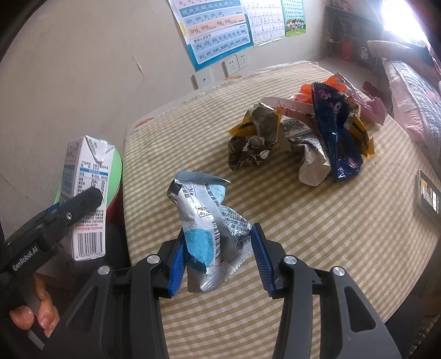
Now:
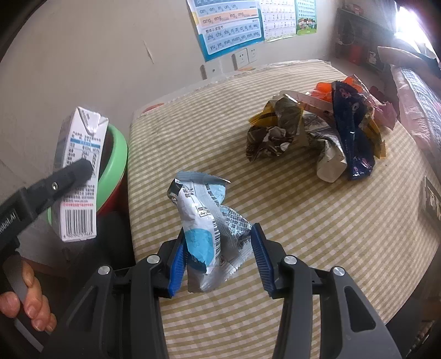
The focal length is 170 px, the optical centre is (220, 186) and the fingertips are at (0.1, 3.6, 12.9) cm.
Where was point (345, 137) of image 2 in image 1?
[328, 139]
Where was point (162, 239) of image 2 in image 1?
[155, 247]
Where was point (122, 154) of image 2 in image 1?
[117, 170]
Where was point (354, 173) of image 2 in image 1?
[339, 175]
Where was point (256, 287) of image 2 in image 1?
[252, 286]
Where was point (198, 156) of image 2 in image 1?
[185, 169]
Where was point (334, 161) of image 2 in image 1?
[316, 164]
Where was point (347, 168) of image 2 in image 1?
[332, 170]
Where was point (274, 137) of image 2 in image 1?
[254, 146]
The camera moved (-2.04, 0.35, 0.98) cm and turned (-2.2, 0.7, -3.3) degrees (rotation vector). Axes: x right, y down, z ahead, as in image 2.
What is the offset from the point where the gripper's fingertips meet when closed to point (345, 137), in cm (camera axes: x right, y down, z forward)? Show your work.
Match in image 1: (328, 139)
Lens distortion: too large to triangulate
Estimated depth ~ 15.3 cm
Right of the camera ~ 14.7 cm
Down from the camera ~ -5.7 cm
From the fingertips = (right, down, depth) - fingertips = (14.7, -5.7, 15.3) - (0.1, 3.6, 12.9) = (14.6, -9.3, 2.4) cm
Between the fingers? no
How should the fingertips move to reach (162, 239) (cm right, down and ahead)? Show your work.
Match in image 1: (155, 247)
Lens distortion: too large to triangulate
Estimated depth ~ 17.6 cm
Right of the camera ~ -6.5 cm
Down from the camera ~ 6.0 cm
From the fingertips = (right, down, depth) - fingertips = (-6.5, 6.0, 17.6) - (0.1, 3.6, 12.9) = (-6.6, 2.4, 4.7) cm
Between the fingers? no
